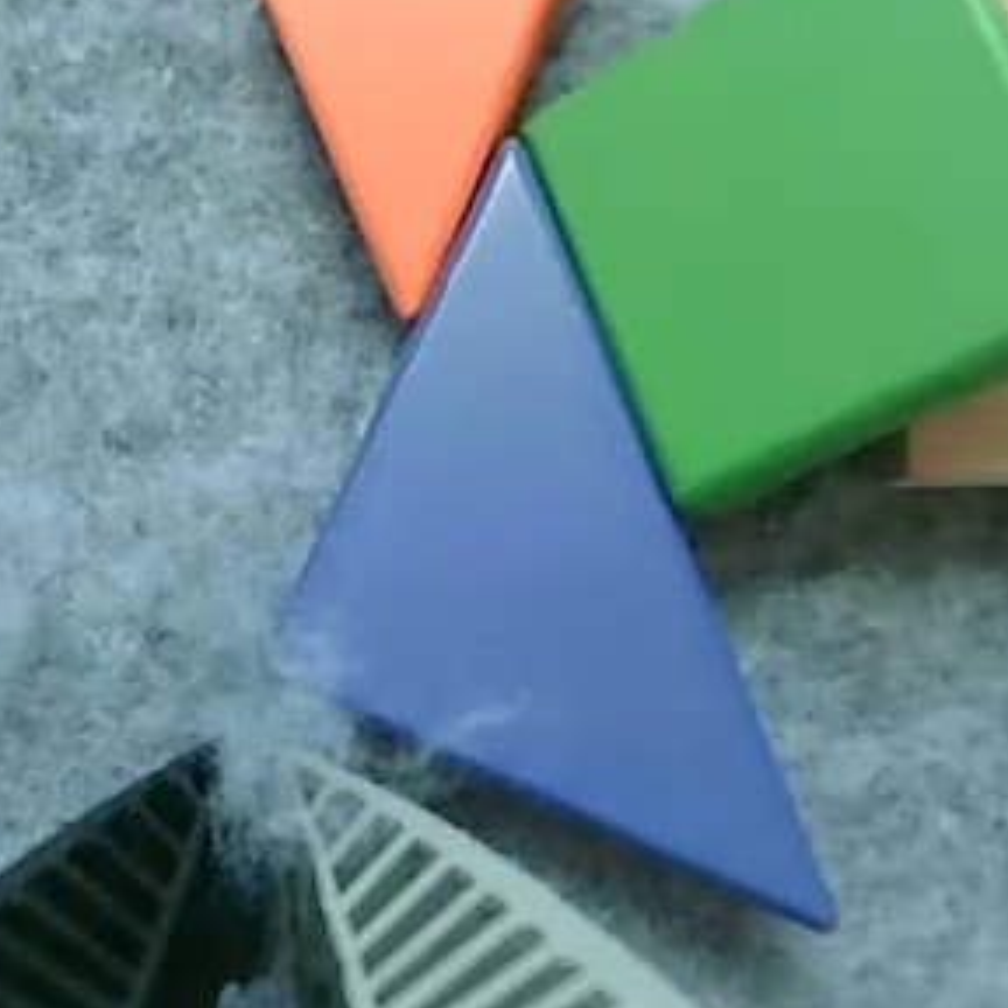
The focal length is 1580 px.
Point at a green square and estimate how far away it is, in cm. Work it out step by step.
Position in the image: (831, 208)
Edges: (714, 3), (918, 409)
Apparent size = √((918 − 714)² + (409 − 3)²) = 454 px
Physical size ≈ 3.4 cm
Distance = focal length × physical size / apparent size = 1580 × 3.4 / 454 = 11.8 cm
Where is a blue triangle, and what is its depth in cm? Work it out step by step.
Position in the image: (502, 603)
Edges: (311, 681), (680, 528)
Apparent size = √((680 − 311)² + (681 − 528)²) = 399 px
Physical size ≈ 3.0 cm
Distance = focal length × physical size / apparent size = 1580 × 3.0 / 399 = 11.9 cm
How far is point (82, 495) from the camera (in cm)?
13.5
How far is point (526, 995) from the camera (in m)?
0.10
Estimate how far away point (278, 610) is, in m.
0.13
